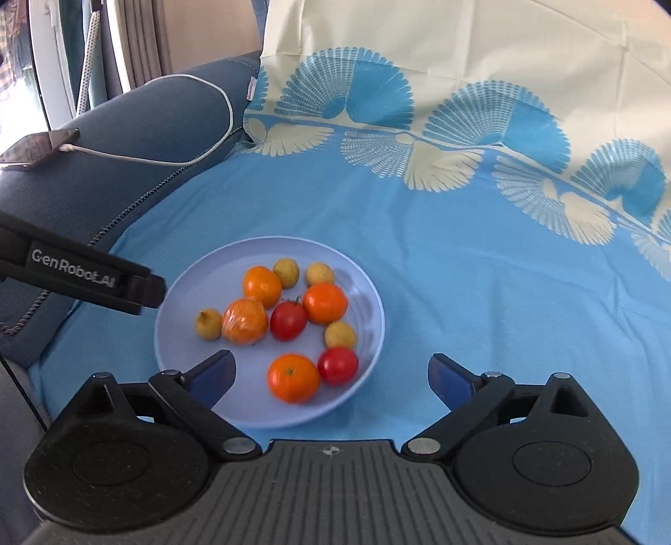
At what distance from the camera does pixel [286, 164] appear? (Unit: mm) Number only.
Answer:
474
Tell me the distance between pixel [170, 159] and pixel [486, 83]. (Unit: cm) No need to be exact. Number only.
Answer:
52
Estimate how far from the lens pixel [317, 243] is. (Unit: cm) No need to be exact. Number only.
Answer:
31
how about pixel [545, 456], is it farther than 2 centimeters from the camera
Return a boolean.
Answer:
True
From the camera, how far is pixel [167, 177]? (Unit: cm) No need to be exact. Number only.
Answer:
39
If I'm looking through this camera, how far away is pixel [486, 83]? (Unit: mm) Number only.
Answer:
411
